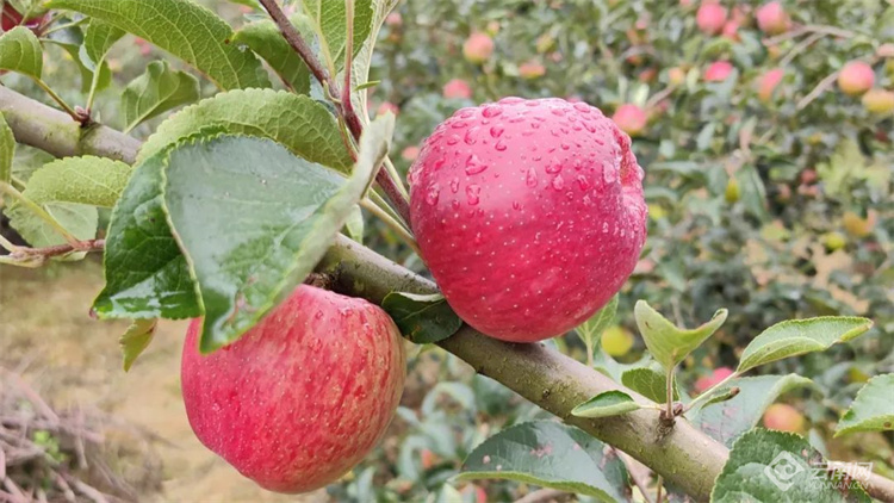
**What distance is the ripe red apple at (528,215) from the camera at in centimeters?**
34.7

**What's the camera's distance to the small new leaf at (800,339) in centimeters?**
34.2

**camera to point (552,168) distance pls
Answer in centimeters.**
35.2

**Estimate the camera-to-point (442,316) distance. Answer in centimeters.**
37.9

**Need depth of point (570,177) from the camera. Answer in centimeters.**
35.2

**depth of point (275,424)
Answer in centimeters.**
36.8

